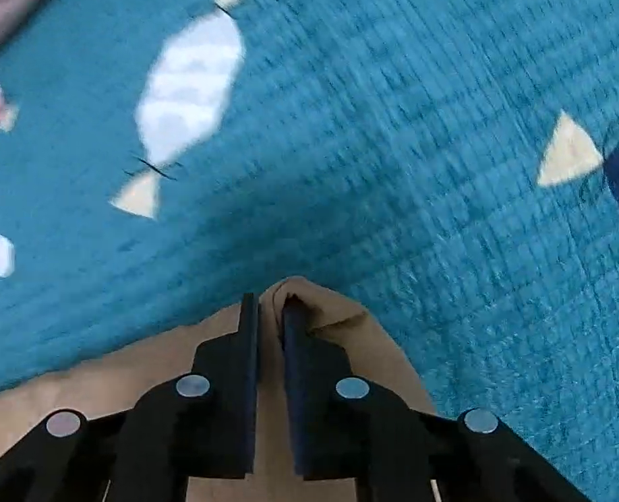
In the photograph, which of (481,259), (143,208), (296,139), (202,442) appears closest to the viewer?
(202,442)

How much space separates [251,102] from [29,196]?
217 millimetres

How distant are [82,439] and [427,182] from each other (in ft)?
0.573

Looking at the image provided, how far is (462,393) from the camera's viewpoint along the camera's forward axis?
0.186m

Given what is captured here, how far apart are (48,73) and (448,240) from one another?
0.335m

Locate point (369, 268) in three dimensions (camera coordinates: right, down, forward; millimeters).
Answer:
(29, 9, 203)

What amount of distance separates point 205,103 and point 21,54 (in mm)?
239

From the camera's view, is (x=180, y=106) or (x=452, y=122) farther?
(x=180, y=106)

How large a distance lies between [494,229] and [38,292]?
13.00 inches

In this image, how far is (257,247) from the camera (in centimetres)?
22.4

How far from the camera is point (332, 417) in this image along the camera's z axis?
80mm

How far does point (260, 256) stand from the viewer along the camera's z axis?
224 mm

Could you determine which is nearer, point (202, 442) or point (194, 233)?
point (202, 442)

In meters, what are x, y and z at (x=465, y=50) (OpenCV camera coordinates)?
(0.083, -0.099, 0.182)

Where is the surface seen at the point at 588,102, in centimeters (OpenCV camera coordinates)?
(14.4, -6.8, 16.3)

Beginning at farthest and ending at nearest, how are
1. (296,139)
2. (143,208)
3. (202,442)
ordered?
1. (143,208)
2. (296,139)
3. (202,442)

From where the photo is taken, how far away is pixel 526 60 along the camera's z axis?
173mm

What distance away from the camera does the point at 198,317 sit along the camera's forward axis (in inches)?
9.41

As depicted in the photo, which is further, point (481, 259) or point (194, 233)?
point (194, 233)

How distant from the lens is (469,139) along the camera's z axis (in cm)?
18.3

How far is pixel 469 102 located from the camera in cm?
18.3

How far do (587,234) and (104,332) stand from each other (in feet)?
0.988

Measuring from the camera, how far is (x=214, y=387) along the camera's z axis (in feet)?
0.279
